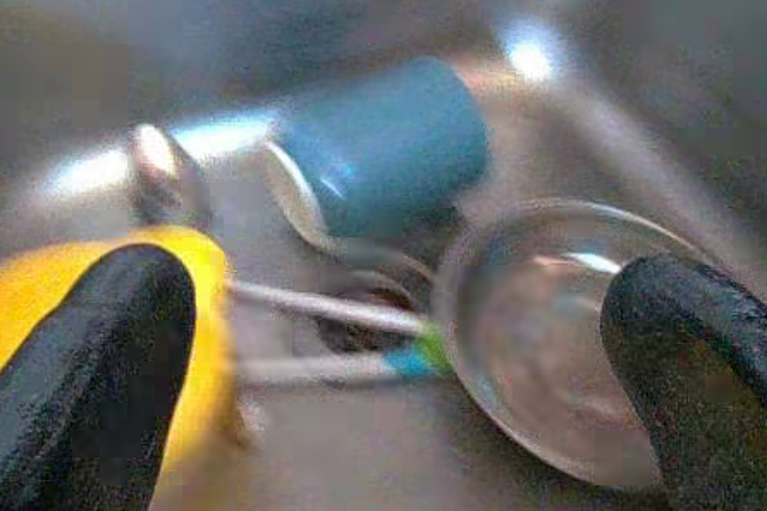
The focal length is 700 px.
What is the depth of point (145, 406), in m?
0.083
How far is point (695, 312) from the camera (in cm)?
8.2
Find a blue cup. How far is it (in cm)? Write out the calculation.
Position in the image: (379, 150)
Edges: (272, 190), (483, 119)
Apparent span = √((483 − 272)² + (190 − 119)²) = 223 px
Physical span ≈ 10.9 cm
Distance from the camera = focal length × physical span / apparent span = 700 × 10.9 / 223 = 34.2 cm
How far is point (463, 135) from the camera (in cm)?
33.6
